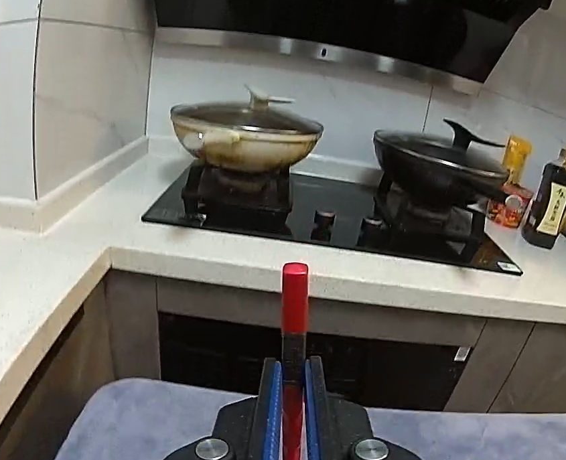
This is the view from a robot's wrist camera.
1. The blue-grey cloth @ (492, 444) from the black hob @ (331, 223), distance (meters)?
0.480 meters
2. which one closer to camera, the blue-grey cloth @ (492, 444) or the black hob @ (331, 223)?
the blue-grey cloth
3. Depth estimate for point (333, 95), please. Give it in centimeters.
109.3 centimeters
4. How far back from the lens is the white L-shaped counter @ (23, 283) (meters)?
0.481 meters
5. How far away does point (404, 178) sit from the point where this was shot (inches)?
32.6 inches
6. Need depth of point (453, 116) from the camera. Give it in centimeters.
109.7 centimeters
